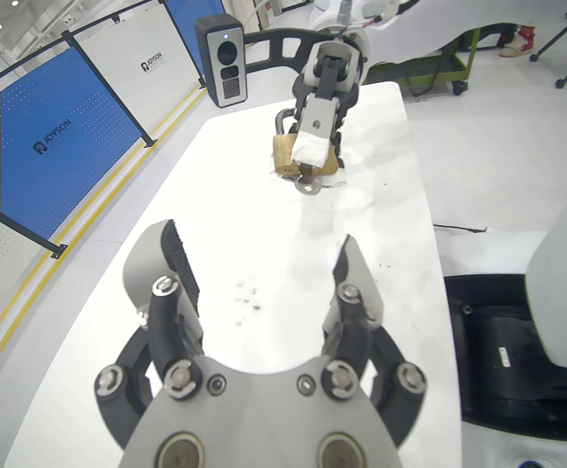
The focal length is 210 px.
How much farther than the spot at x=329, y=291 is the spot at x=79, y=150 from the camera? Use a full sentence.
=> Along the optical axis, the spot at x=79, y=150 is offset behind the spot at x=329, y=291 by 56.8 in.
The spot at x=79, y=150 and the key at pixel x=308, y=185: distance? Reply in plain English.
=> Straight-line distance, the spot at x=79, y=150 to the key at pixel x=308, y=185: 93.6 in.
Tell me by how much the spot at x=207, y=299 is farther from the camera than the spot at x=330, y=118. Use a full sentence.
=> Behind the spot at x=330, y=118, at a greater camera distance, sits the spot at x=207, y=299, by 7.2 in.
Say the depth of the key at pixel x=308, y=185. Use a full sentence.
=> Relative to the camera, the key at pixel x=308, y=185 sits at a depth of 6.0 in.
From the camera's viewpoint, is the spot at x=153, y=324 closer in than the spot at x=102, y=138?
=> Yes
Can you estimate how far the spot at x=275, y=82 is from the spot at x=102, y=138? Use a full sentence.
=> The distance separating the spot at x=102, y=138 and the spot at x=275, y=82 is roughly 74.9 in.
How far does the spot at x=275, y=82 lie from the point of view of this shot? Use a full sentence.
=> From the viewpoint of this photo, the spot at x=275, y=82 is 93.8 in away.
